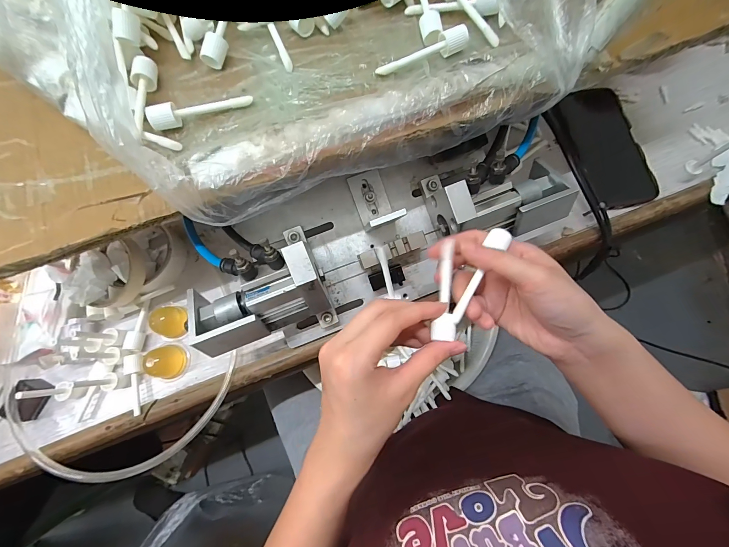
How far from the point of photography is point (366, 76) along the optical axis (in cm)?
27.6

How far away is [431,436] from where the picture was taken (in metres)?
0.342

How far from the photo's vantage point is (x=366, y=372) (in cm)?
19.8

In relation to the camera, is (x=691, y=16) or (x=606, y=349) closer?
(x=606, y=349)

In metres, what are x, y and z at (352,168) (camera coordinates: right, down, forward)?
(-0.009, -0.085, 0.256)

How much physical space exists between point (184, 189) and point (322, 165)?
3.97 inches

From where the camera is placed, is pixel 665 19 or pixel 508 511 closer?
pixel 508 511

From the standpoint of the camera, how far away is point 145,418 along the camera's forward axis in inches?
13.54

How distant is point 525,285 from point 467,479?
6.03 inches

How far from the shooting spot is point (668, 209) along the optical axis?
0.389 m

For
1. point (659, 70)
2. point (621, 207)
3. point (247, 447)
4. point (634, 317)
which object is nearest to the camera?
point (621, 207)

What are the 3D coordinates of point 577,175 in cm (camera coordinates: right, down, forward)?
(25.2, -11.6, 37.5)

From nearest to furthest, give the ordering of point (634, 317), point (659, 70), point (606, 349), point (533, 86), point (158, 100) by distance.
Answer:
point (606, 349) → point (533, 86) → point (158, 100) → point (659, 70) → point (634, 317)

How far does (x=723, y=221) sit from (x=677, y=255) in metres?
0.275

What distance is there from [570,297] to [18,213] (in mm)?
431

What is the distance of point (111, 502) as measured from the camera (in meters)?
1.003

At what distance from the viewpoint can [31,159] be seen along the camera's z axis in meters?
0.271

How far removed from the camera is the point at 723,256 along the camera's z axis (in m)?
1.217

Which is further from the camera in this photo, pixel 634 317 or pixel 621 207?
pixel 634 317

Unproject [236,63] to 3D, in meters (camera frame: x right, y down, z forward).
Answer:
(-0.114, -0.188, 0.283)

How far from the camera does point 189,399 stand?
0.345 metres

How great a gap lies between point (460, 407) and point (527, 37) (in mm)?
403

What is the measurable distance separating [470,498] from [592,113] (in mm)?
527
